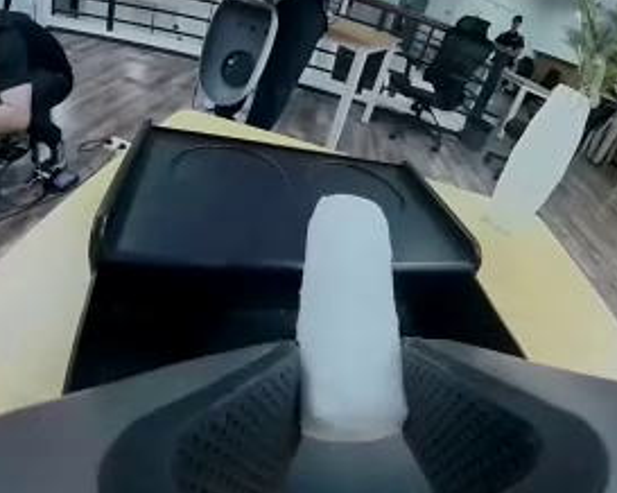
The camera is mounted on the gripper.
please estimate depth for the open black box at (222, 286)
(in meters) 0.180 meters
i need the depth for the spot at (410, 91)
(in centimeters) 223.7 centimeters
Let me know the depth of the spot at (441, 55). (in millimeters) 2254 millimeters
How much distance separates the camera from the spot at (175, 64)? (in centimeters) 258.1 centimeters
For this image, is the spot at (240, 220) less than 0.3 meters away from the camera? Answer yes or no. Yes
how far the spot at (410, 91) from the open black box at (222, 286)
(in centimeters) 247.9 centimeters
